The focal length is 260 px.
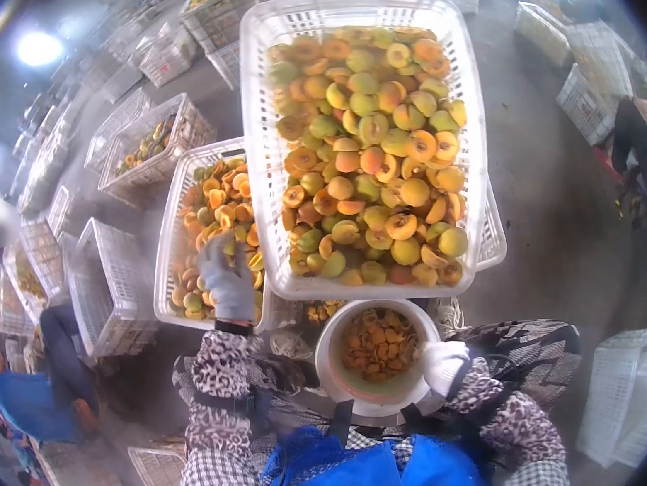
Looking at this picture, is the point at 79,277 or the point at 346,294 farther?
the point at 79,277

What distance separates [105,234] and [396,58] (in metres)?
1.180

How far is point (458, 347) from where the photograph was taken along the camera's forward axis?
0.366 metres

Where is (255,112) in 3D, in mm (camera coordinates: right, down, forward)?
(-104, -205, 352)

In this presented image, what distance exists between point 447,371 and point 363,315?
1.270 feet

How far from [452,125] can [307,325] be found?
0.656 meters

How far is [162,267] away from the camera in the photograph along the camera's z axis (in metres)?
0.614

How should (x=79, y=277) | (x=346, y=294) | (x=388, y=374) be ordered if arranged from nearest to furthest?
(x=346, y=294) → (x=388, y=374) → (x=79, y=277)

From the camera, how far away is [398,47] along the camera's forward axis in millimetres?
331

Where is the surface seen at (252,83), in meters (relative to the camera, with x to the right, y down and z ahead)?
(-0.108, -0.251, 0.331)

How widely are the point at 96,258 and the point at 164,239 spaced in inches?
27.27

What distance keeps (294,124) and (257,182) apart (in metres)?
0.158

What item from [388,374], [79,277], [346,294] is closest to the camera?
[346,294]

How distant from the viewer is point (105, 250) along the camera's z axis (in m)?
0.732

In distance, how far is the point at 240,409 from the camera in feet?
1.001

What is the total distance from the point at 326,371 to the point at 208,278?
0.344 meters

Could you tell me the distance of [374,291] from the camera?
1.402 feet

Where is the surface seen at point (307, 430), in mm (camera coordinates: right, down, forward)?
(-24, 313, 341)

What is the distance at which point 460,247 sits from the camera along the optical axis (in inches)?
14.47

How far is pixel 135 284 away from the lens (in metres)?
0.794

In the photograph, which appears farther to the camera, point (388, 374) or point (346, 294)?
point (388, 374)

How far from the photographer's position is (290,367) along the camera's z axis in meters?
0.575
